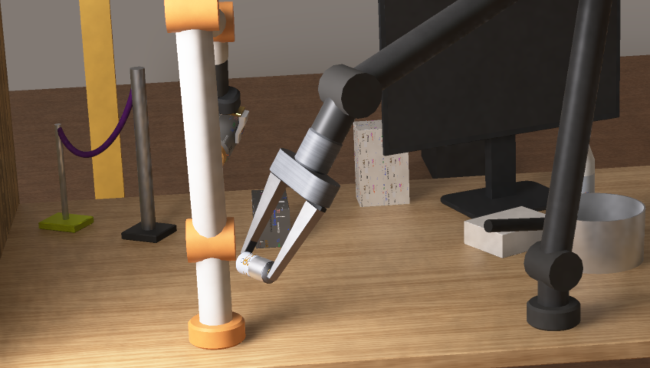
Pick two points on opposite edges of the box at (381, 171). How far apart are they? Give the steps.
Real span ≈ 16.6 cm
Opposite edges: (380, 120), (383, 205)
Span in pixels = √((383 − 380)² + (205 − 120)²) = 85 px
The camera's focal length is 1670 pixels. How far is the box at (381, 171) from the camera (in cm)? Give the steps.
Distance from the camera = focal length × real span ÷ span in pixels = 1670 × 16.6 ÷ 85 = 326.1 cm
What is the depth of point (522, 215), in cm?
306.3
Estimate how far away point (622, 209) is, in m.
2.991
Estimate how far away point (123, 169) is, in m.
6.073
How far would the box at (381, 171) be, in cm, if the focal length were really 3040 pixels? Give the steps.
Distance from the camera = focal length × real span ÷ span in pixels = 3040 × 16.6 ÷ 85 = 593.7 cm
